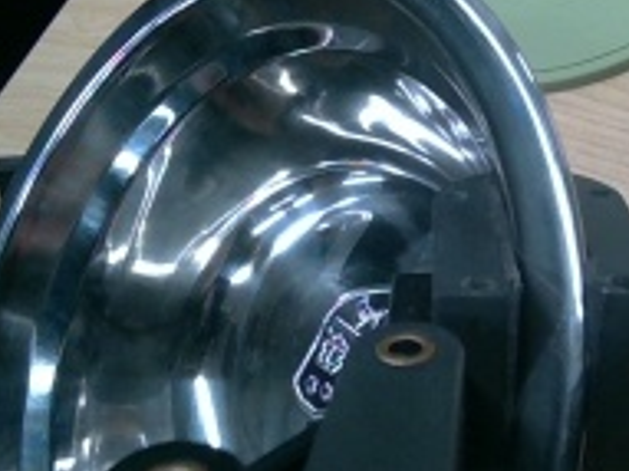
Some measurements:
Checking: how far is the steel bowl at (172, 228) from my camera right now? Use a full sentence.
Relative to the camera, the steel bowl at (172, 228) sits at a depth of 17 centimetres.

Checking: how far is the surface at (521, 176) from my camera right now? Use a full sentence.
Relative to the camera, the surface at (521, 176) sits at a depth of 8 centimetres.

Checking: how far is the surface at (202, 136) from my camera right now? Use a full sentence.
Relative to the camera, the surface at (202, 136) sits at a depth of 16 centimetres.

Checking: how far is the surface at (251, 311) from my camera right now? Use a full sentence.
Relative to the camera, the surface at (251, 311) sits at a depth of 16 centimetres.

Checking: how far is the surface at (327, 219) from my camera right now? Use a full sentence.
Relative to the camera, the surface at (327, 219) sits at a depth of 15 centimetres.

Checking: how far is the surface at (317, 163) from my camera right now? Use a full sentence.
Relative to the camera, the surface at (317, 163) sits at a depth of 15 centimetres.

